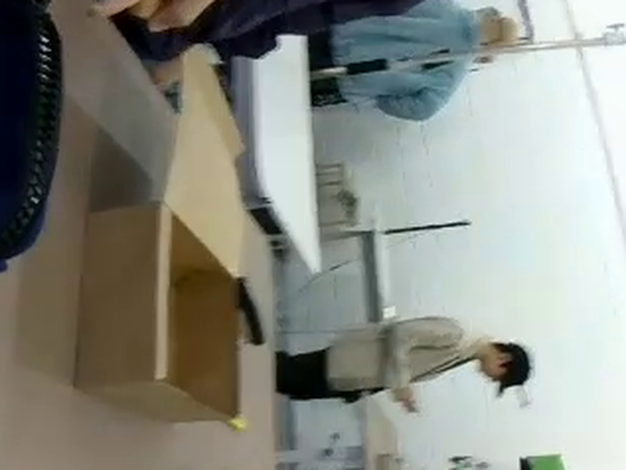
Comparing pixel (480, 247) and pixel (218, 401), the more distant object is pixel (480, 247).
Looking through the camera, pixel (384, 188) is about 5.10 m away.
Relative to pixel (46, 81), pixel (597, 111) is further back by 4.40 m.
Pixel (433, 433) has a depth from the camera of 4.40 m.
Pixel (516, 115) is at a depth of 5.01 m.
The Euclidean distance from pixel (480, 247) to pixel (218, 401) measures 4.10 m.
